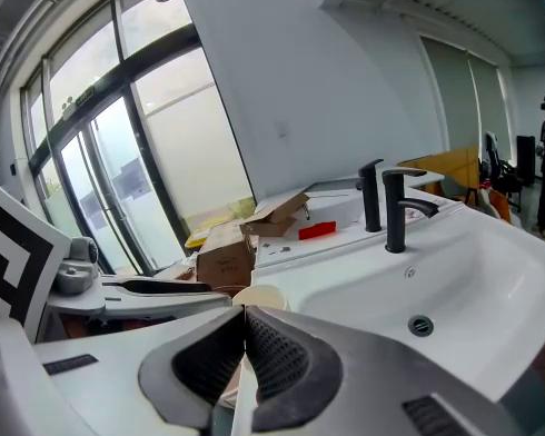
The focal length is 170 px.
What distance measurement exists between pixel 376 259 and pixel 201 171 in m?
1.696

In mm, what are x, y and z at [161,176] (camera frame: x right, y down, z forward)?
(-1192, -468, 1553)

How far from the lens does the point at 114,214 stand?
1.566 meters

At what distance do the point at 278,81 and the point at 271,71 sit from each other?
0.108 m

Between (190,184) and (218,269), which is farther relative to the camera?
(190,184)

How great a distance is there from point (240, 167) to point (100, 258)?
2387 millimetres

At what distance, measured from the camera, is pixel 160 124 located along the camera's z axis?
1406 millimetres

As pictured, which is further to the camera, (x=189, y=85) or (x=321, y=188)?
(x=189, y=85)

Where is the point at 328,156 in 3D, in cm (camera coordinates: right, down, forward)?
(50.1, -53.7, 142.2)

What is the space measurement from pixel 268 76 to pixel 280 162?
76.0 centimetres

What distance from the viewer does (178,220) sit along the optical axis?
172.0cm

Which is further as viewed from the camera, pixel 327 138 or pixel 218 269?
pixel 327 138

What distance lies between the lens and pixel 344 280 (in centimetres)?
33.0

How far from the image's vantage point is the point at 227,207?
1.769 meters

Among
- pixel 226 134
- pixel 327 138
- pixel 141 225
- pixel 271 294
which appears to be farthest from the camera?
pixel 141 225

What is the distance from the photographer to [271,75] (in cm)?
117.3

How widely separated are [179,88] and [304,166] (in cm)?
152.0

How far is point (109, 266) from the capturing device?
5.599 ft

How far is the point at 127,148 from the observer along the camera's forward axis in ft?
4.636

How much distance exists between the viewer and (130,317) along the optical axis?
2.63 inches

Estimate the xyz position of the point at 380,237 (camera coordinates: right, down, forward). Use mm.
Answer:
(288, 50, 415)

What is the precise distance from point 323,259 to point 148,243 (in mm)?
2227

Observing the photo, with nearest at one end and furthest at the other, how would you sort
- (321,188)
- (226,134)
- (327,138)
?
(321,188), (327,138), (226,134)
